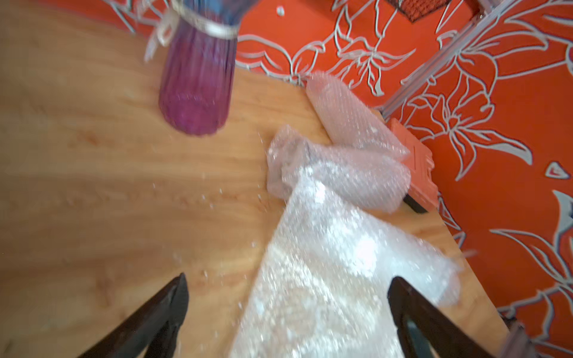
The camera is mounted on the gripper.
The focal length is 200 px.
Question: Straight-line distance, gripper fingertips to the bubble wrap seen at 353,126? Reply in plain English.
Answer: Straight-line range from the fingertips to the bubble wrap seen at 353,126: 42.7 cm.

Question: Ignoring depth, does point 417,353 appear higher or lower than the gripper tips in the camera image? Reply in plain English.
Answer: In the camera image, point 417,353 appears lower than the gripper tips.

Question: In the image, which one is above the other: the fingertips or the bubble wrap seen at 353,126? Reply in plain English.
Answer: In the image, the bubble wrap seen at 353,126 is above the fingertips.

